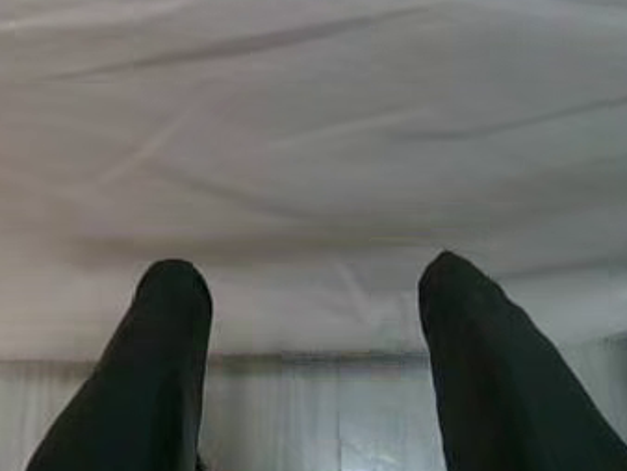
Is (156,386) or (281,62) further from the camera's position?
(281,62)

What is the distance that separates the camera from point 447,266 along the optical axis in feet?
0.34

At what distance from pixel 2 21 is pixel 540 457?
0.14 meters

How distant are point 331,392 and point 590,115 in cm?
36.7

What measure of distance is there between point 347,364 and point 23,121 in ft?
1.26

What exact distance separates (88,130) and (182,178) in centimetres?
3.2

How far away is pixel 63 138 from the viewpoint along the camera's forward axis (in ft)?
0.64

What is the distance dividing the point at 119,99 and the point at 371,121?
2.54 inches

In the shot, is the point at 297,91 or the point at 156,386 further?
the point at 297,91

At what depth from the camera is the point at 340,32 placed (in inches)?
6.53

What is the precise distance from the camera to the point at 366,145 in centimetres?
20.6

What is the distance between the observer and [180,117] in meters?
0.19

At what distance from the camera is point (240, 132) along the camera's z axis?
197mm

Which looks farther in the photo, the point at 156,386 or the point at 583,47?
the point at 583,47

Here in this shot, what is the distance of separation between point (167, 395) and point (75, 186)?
15.6 cm

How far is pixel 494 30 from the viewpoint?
0.17m

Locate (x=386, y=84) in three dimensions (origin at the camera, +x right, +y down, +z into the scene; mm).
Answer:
(18, -37, 183)

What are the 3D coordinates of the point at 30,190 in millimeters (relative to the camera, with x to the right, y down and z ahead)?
(-83, -13, 217)

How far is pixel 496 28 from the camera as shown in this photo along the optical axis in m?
0.17

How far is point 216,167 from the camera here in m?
0.21

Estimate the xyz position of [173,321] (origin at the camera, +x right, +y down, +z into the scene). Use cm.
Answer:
(-1.6, 1.0, 8.5)
